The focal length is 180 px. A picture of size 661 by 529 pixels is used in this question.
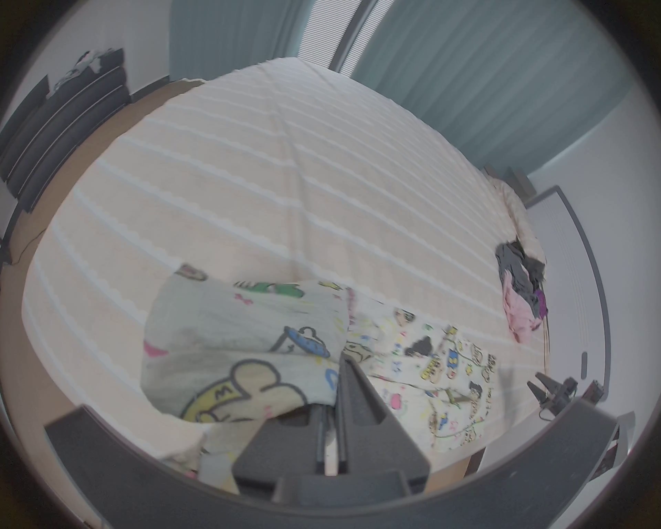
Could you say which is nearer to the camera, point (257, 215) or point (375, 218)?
point (257, 215)

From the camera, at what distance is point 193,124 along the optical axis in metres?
0.250

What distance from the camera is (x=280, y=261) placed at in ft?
0.733

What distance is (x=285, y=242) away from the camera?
0.234 m

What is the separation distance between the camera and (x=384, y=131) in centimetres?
49.5

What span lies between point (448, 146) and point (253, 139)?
1.024 metres

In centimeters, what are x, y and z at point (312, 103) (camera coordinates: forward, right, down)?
(41.4, -5.2, -47.4)

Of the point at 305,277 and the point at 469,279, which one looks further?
the point at 469,279

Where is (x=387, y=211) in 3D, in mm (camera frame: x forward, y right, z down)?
(337, 114, -106)

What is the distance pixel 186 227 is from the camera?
192 millimetres

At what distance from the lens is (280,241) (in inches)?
9.16

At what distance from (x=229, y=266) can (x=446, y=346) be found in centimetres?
34.4

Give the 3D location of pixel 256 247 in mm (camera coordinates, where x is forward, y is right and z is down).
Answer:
(218, -94, -22)

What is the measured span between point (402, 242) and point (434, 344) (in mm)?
187

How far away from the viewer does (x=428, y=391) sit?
0.208 meters

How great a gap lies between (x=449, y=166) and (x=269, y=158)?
74.5 cm

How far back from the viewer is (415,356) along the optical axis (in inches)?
9.15

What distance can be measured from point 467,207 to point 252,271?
2.322ft

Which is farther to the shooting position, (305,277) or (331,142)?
(331,142)

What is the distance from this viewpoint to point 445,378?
0.716 ft

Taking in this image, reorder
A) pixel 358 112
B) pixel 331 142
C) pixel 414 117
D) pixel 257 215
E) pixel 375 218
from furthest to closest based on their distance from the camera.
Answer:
1. pixel 414 117
2. pixel 358 112
3. pixel 331 142
4. pixel 375 218
5. pixel 257 215

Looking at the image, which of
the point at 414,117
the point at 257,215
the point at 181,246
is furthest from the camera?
the point at 414,117

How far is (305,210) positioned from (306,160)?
0.124 metres
